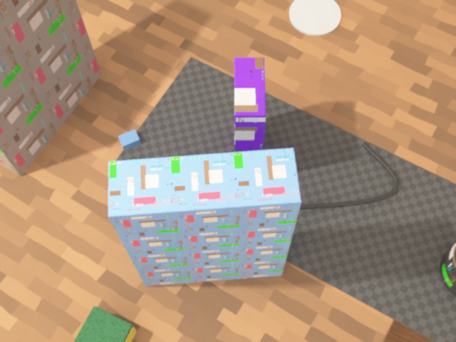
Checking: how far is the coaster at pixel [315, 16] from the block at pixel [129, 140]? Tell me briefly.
37.2 centimeters or so.
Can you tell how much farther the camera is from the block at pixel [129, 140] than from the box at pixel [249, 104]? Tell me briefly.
Looks like 17.1 centimeters.
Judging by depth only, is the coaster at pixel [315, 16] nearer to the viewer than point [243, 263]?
no
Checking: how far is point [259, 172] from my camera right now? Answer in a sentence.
I'd estimate 59.3 centimeters.
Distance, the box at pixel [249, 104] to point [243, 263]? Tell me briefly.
approx 19.6 centimeters
